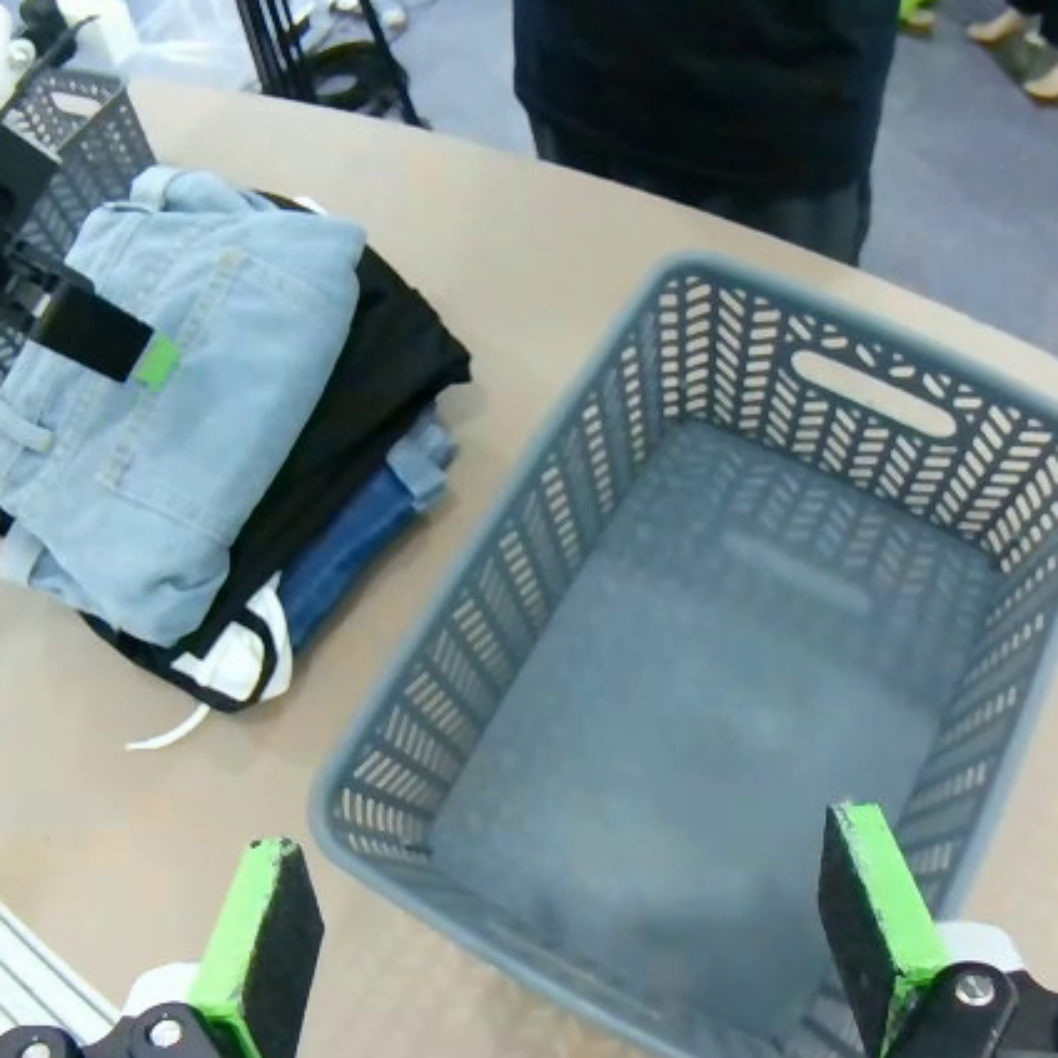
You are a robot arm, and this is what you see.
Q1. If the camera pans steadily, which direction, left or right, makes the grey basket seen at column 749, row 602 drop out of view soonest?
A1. left

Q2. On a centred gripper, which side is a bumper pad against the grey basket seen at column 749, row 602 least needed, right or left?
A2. left

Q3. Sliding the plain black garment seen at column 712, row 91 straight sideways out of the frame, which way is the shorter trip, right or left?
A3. right

